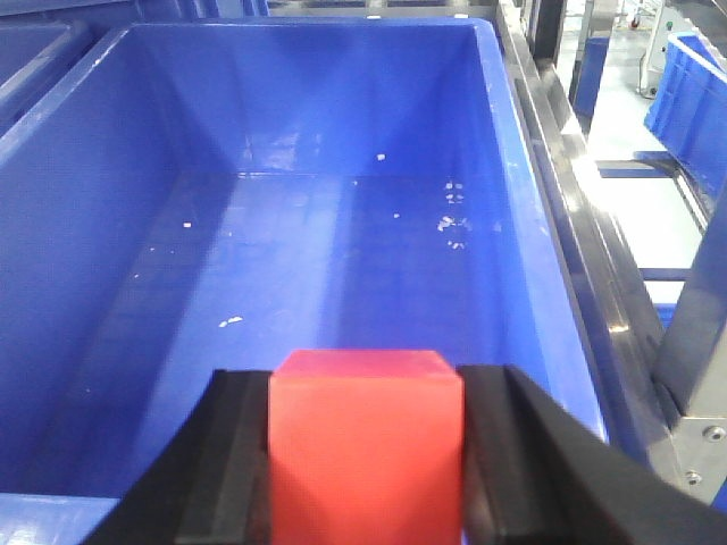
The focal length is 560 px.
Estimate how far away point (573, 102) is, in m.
0.92
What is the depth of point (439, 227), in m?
0.56
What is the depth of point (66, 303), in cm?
43.3
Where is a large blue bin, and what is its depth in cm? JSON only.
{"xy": [231, 195], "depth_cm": 60.9}
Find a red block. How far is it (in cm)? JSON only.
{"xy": [367, 422], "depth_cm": 9.4}
